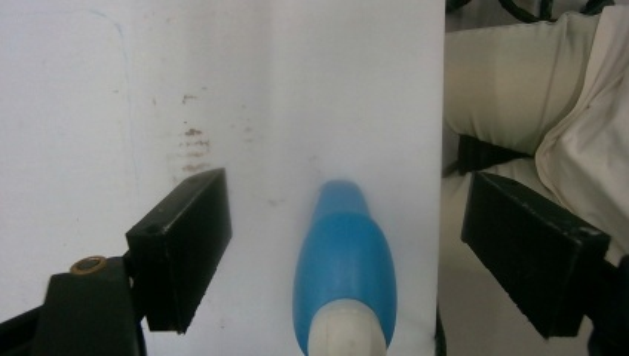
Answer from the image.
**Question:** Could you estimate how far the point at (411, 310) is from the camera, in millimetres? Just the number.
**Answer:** 326

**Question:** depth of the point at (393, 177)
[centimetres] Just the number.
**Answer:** 30.9

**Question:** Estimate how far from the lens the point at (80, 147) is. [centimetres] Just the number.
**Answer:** 31.8

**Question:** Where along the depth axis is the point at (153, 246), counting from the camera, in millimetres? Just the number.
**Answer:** 69

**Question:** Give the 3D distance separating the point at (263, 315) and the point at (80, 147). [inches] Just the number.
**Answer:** 9.8

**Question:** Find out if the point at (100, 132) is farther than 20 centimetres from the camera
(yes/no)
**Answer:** Yes.

